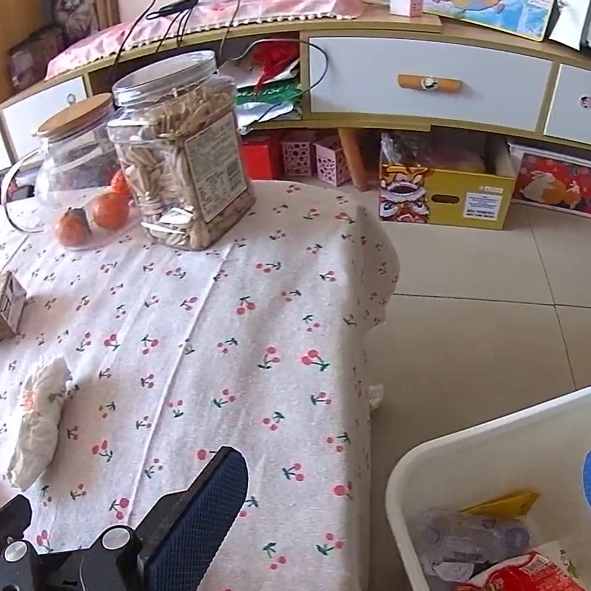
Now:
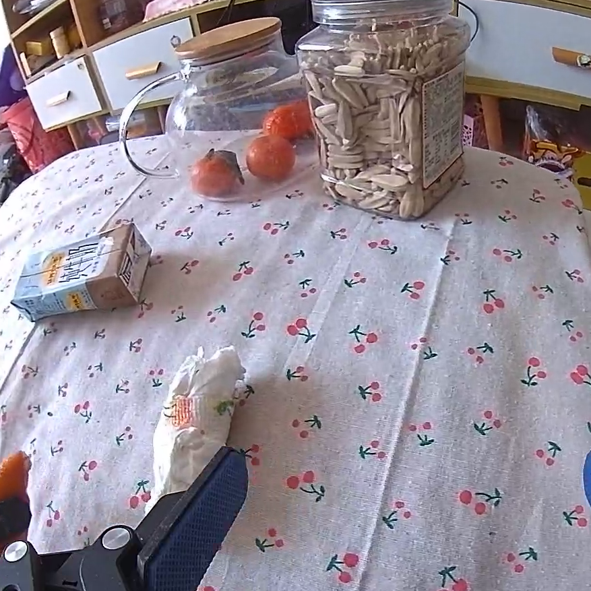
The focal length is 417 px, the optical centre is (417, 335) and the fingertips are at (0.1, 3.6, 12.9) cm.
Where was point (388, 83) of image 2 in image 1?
[160, 145]
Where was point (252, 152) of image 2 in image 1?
[96, 207]
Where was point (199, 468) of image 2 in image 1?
[36, 439]
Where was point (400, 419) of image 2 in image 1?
[163, 399]
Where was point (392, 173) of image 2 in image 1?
[181, 214]
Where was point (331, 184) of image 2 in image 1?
[147, 228]
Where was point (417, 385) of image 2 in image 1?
[177, 374]
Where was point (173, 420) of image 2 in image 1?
[23, 407]
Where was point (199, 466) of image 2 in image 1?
[37, 438]
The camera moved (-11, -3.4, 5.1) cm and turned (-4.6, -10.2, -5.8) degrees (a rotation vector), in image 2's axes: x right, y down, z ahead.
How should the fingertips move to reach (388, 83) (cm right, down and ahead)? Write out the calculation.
Match in image 1: (160, 145)
Lens distortion: too large to triangulate
Estimated depth ≈ 20.1 cm
Right of the camera ≈ -1.6 cm
Down from the camera ≈ -14.1 cm
Offset = (right, down, depth) - fingertips = (-1.6, -14.1, 20.1) - (0.1, 3.6, 12.9) = (-1.7, -17.7, 7.2) cm
Is that point where the fingertips would close? no
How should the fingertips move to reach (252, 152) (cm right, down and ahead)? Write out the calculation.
Match in image 1: (96, 207)
Lens distortion: too large to triangulate
Estimated depth ≈ 28.3 cm
Right of the camera ≈ -12.9 cm
Down from the camera ≈ -14.2 cm
Offset = (right, down, depth) - fingertips = (-12.9, -14.2, 28.3) - (0.1, 3.6, 12.9) = (-13.0, -17.8, 15.4) cm
Is that point where the fingertips would close? no
